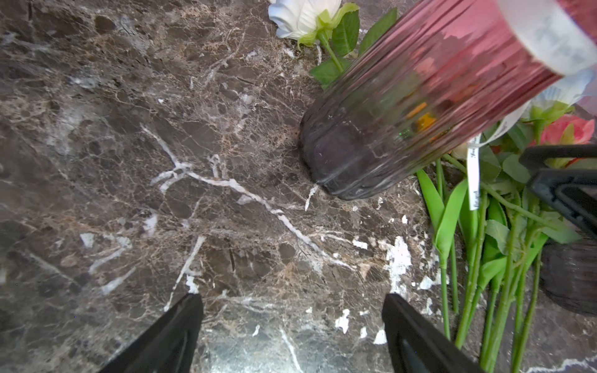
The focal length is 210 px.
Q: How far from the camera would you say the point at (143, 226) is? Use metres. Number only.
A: 0.162
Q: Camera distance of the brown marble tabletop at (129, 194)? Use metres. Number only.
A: 0.164
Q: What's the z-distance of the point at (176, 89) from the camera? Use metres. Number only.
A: 0.193
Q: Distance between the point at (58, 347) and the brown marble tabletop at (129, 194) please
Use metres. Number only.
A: 0.099
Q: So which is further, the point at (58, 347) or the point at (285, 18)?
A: point at (285, 18)
